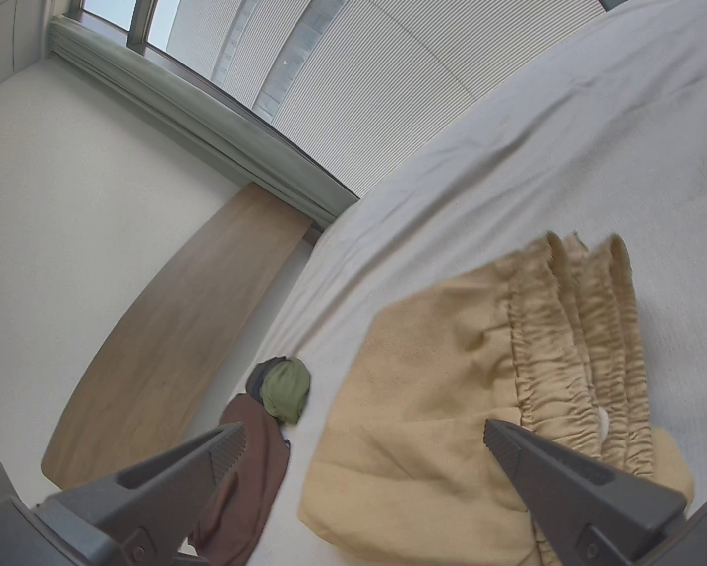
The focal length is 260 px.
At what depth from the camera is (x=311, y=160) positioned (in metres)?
1.191

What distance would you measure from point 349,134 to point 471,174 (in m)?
0.844

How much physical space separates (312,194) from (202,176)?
0.597 m

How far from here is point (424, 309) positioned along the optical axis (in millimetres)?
211

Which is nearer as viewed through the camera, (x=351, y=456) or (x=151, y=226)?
(x=351, y=456)

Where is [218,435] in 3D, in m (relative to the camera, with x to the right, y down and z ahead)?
(-0.047, 0.052, 0.074)

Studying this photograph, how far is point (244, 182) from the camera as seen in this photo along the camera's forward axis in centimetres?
124.4

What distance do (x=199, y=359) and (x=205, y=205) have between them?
0.737m

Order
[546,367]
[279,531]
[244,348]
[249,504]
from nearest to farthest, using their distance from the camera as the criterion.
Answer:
[546,367] → [279,531] → [249,504] → [244,348]

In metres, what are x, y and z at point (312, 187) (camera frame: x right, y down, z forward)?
(-0.194, -0.452, 1.181)

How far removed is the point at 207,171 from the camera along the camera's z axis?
1203 mm

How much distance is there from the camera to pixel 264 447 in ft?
1.108

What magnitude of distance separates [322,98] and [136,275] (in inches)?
41.16

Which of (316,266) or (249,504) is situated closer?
(249,504)

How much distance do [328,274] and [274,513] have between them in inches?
22.37

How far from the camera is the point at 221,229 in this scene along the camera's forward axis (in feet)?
3.478

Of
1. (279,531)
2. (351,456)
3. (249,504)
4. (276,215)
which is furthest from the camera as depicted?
(276,215)

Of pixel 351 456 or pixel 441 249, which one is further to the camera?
pixel 441 249

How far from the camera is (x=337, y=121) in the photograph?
1020 mm

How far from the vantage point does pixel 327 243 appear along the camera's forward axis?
105.0 centimetres

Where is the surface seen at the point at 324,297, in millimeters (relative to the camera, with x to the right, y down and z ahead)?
(-70, 36, 617)

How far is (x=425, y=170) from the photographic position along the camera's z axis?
0.627 m

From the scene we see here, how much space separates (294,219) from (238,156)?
418 millimetres
